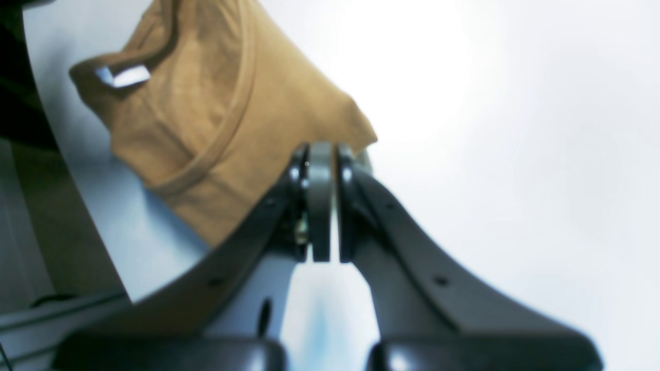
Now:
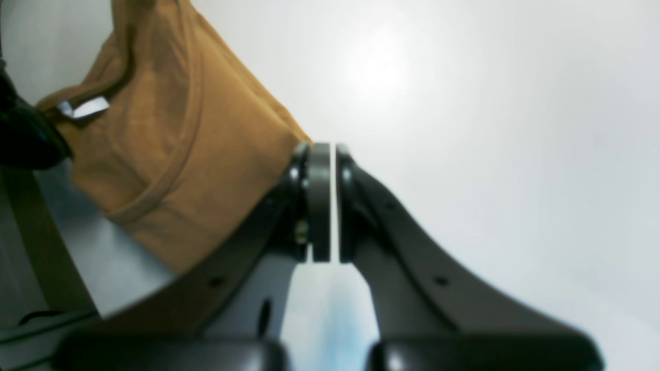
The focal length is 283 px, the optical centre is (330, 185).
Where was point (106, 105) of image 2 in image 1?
[147, 76]
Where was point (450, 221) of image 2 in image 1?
[510, 205]
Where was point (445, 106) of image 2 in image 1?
[506, 83]
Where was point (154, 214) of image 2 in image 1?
[200, 187]
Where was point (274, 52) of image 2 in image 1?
[320, 25]
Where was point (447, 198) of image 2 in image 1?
[507, 181]
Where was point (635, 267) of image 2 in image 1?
out of view
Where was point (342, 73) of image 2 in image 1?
[393, 48]
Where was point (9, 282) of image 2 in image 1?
[21, 269]
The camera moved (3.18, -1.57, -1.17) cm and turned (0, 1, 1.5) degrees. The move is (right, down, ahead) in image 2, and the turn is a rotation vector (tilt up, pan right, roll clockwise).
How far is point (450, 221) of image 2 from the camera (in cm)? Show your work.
Match in image 1: (510, 205)
Lens distortion: small
With the camera's turn undone = (510, 205) rotated by (0, -1, -1.5) degrees = (504, 200)
Shift in x = 504 - 450 = 54 px
Pixels from centre = 504 - 330 = 174 px
Depth = (focal length × move right - pixels from centre × move ahead) / shift = (283 × 3.18 - 174 × (-1.17)) / 54 = (899.94 - (-203.58)) / 54 = 1103.52 / 54 = 20.4 cm
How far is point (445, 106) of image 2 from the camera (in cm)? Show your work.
Match in image 1: (506, 83)
Lens distortion: small
With the camera's turn undone = (506, 83) rotated by (0, -1, -1.5) degrees = (497, 80)
Shift in x = 497 - 445 = 52 px
Pixels from centre = 497 - 330 = 167 px
Depth = (focal length × move right - pixels from centre × move ahead) / shift = (283 × 3.18 - 167 × (-1.17)) / 52 = (899.94 - (-195.39)) / 52 = 1095.33 / 52 = 21.1 cm
